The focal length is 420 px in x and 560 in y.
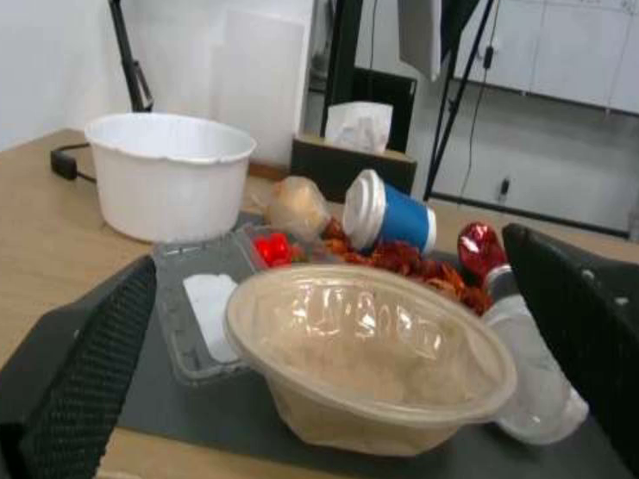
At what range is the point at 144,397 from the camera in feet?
0.97

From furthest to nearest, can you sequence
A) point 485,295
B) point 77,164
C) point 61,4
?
point 61,4 → point 77,164 → point 485,295

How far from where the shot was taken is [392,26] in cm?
259.0

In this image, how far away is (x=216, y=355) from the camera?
13.51 inches

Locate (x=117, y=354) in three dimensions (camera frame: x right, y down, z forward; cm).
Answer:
(-4.7, 2.0, 9.5)

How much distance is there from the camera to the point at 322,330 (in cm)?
34.0

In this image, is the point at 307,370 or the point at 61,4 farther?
the point at 61,4

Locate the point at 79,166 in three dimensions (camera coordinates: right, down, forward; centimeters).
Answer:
(-38.8, -8.8, 65.1)

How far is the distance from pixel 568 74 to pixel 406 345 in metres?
2.67

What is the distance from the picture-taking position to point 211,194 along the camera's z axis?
0.49m

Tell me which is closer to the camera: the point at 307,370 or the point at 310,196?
the point at 307,370

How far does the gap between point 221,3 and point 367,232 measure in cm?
45.8

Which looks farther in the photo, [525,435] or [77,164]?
[77,164]

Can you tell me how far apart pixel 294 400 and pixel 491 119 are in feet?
9.76

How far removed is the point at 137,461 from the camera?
0.26 m

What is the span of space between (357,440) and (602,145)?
3346 mm

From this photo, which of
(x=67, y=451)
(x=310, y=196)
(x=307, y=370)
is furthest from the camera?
(x=310, y=196)

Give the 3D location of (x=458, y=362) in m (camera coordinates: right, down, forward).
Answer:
(0.103, 0.068, 0.321)

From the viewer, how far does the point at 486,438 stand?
334 mm

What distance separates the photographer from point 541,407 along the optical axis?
314mm

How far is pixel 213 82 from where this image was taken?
0.79 metres

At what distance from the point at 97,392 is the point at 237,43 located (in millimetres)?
725

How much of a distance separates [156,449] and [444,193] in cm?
295.6
